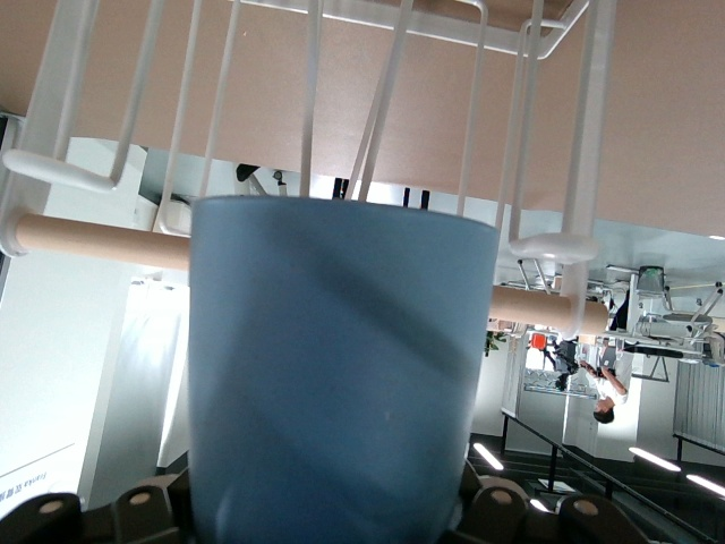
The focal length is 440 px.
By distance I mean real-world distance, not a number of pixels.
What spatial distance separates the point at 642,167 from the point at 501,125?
161mm

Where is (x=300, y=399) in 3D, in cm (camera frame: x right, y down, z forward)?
(-1.3, 2.4, 8.7)

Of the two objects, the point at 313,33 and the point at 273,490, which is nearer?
the point at 273,490

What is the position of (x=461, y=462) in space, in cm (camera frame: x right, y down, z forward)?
(2.4, 4.7, 11.0)

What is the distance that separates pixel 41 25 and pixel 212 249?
0.358 m

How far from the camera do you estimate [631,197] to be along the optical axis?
51.1 cm

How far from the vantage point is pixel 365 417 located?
0.089 m

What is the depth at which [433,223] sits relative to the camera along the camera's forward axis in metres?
0.088

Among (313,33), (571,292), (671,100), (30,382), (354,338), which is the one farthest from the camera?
(30,382)

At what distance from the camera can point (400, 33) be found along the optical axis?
252 millimetres

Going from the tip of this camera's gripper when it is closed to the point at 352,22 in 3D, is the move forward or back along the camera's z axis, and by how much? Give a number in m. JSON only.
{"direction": "forward", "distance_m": 0.105}

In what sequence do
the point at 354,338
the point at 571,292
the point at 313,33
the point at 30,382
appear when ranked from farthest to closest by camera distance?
1. the point at 30,382
2. the point at 313,33
3. the point at 571,292
4. the point at 354,338

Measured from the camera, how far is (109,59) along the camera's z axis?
357 millimetres

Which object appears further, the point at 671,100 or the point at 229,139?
the point at 229,139

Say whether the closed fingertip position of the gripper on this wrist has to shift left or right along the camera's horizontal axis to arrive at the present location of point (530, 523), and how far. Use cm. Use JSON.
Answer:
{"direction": "right", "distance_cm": 4.7}

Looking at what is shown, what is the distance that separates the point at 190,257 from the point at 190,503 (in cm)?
6.5

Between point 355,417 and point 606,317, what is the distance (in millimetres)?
134

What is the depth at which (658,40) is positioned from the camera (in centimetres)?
25.1

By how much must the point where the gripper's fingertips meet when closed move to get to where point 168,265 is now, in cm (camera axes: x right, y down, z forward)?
(-6.6, -6.7, 0.4)

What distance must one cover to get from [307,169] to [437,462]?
0.565 ft

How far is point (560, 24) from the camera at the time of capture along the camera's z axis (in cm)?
23.3

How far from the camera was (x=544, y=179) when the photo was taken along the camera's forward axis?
49.1cm

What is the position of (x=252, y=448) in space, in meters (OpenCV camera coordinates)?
(-0.024, 0.036, 0.091)

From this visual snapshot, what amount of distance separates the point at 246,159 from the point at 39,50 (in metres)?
0.241

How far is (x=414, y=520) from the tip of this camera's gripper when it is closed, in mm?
69

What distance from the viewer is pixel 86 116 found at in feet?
1.595

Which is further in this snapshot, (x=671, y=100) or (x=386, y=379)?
(x=671, y=100)
